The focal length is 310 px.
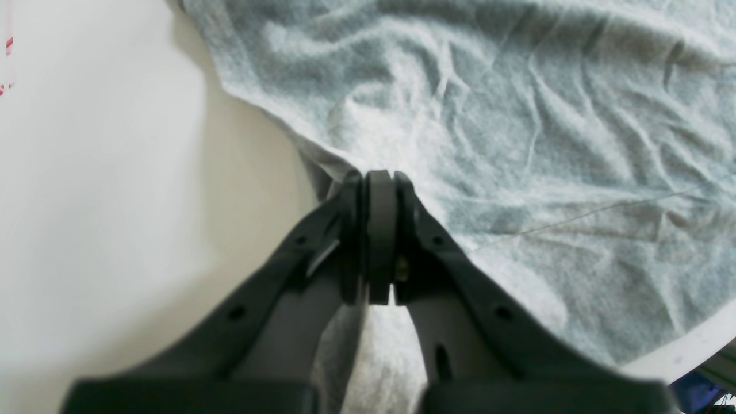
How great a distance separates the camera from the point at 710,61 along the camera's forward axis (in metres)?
0.168

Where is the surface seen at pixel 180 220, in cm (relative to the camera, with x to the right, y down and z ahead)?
(-11.7, 0.6, 18.8)

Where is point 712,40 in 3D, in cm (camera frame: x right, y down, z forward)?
(18.8, -9.4, 16.8)

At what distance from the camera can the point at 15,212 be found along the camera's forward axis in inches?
7.92

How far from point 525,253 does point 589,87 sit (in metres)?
0.097

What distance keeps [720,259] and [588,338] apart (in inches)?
3.35

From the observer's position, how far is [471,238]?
16.9cm

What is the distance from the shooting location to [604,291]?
0.162m

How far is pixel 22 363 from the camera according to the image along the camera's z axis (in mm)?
203

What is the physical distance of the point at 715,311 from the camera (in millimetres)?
163

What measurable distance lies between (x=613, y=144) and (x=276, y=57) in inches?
7.51

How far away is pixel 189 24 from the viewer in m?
0.186

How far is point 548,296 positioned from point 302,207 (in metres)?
0.141

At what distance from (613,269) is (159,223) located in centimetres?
25.9

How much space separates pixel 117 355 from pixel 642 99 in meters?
0.347

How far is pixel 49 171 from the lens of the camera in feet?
0.649

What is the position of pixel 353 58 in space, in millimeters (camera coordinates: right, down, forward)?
(-11, -84, 172)

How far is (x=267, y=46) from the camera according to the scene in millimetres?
176
